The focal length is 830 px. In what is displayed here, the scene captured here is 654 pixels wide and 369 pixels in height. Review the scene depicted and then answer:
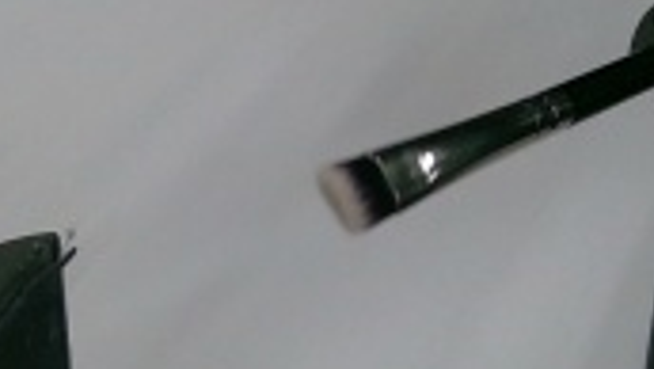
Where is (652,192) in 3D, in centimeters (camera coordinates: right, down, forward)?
(11.7, 0.3, 30.7)

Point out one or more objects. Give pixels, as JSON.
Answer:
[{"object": "brush", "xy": [496, 138]}]

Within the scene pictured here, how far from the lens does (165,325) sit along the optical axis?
25.6 centimetres

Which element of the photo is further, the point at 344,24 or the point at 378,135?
the point at 344,24

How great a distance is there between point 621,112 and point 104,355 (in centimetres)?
21.7

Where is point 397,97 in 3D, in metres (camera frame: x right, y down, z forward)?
(0.027, -0.034, 0.331)

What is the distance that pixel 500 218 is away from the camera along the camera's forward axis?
29.5 centimetres

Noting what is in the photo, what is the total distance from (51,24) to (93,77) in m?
0.039

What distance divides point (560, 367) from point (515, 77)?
5.12 inches

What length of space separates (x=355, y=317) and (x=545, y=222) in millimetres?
80

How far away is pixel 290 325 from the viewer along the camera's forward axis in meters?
0.260

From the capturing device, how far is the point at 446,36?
357 mm

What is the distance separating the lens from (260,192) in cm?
29.4

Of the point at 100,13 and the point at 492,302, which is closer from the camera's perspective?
the point at 492,302

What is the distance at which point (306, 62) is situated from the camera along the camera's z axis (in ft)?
1.113

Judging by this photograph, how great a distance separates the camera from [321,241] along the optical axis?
282 millimetres

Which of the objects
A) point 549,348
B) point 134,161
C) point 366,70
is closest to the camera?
point 549,348

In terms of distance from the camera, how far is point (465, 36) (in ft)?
1.173
